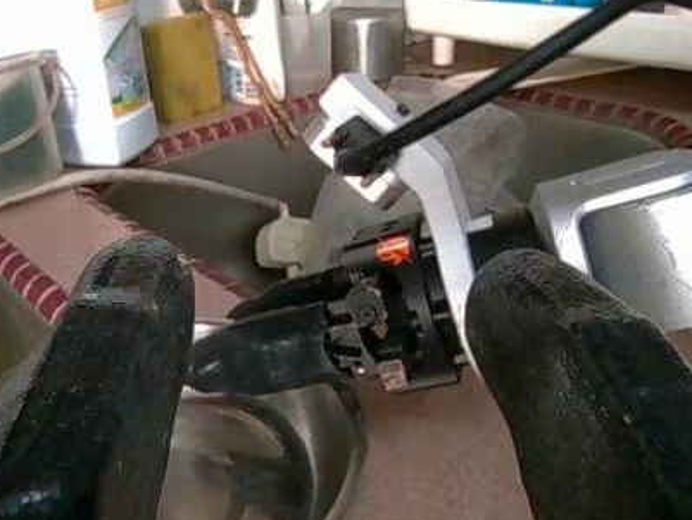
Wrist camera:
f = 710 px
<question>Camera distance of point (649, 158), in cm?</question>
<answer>24.6 centimetres</answer>
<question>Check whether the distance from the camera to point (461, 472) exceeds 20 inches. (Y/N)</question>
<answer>N</answer>
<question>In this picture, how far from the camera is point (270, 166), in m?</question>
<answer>0.659 metres</answer>
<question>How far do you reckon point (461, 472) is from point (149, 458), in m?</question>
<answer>0.190 metres</answer>
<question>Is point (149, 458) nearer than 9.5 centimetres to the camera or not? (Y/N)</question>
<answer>Y</answer>
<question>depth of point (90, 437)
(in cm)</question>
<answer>6.0 centimetres</answer>
